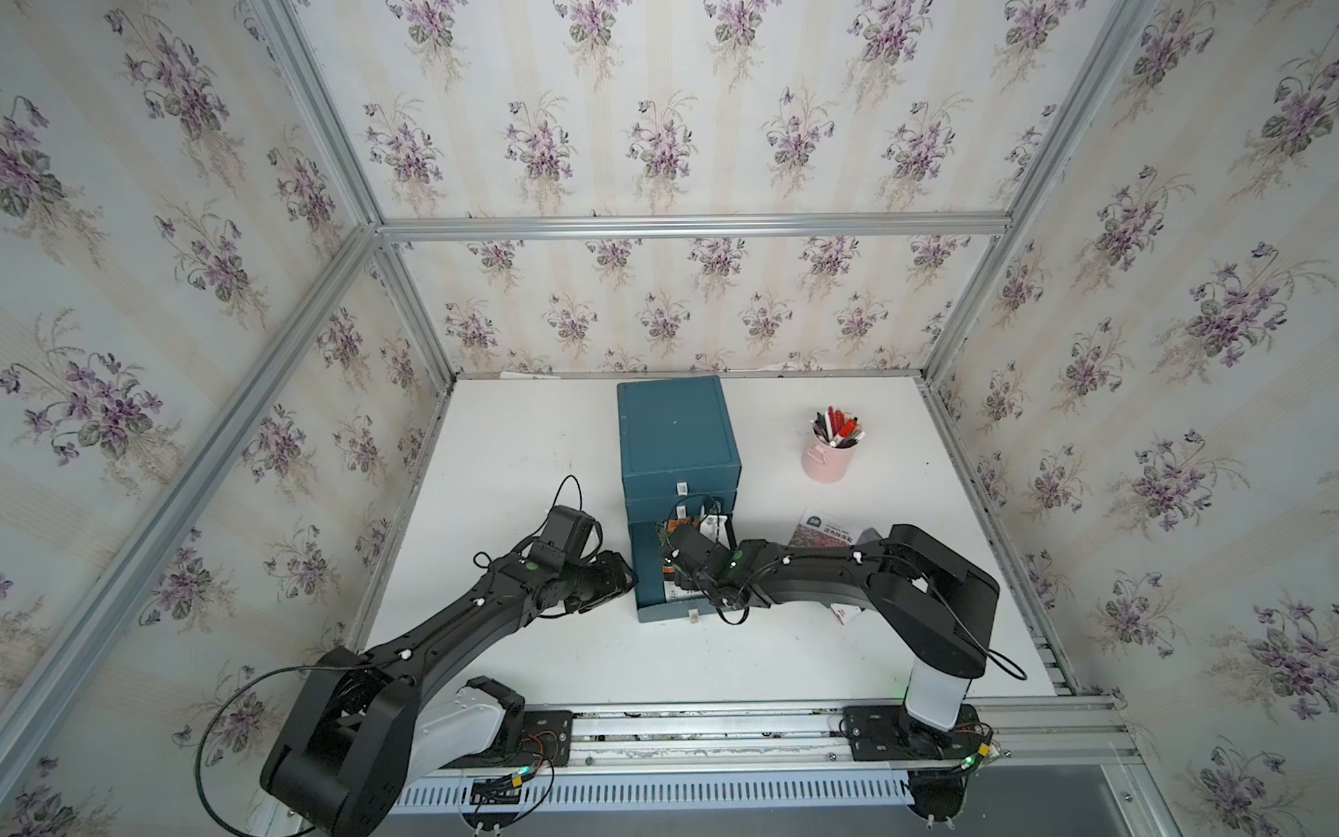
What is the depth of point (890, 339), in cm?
120.8
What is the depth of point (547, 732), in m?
0.744
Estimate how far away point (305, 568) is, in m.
0.797
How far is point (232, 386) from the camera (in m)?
0.669
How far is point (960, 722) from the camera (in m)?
0.755
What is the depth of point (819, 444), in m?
0.967
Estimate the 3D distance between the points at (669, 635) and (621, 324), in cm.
66.2
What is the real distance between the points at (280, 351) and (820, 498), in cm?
93.0
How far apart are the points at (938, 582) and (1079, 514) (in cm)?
53.9
